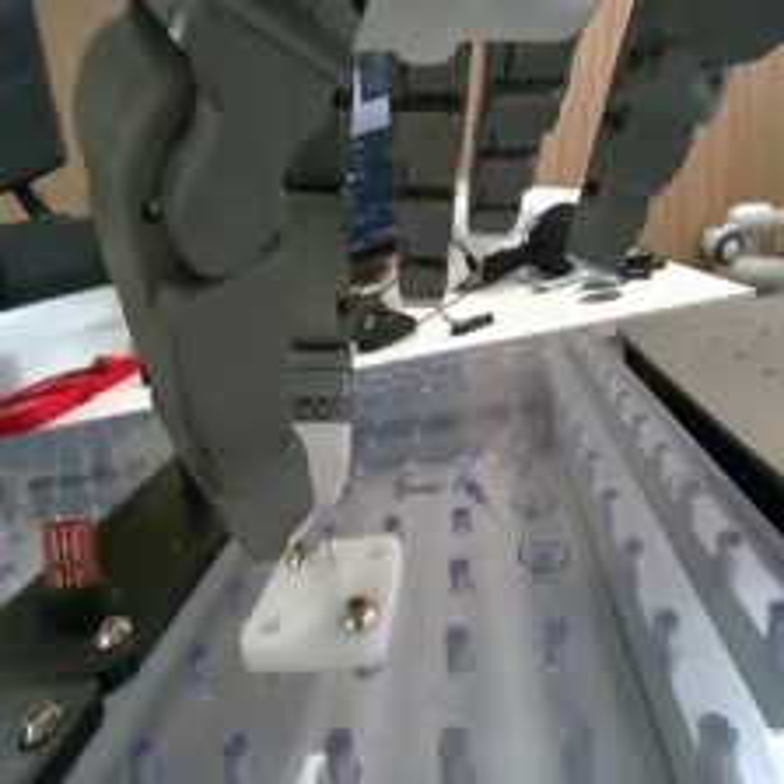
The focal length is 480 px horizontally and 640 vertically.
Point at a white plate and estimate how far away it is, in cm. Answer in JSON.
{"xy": [306, 645], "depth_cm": 12.1}
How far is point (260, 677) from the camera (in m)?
0.123
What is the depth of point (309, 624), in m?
0.125
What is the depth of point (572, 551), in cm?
14.1
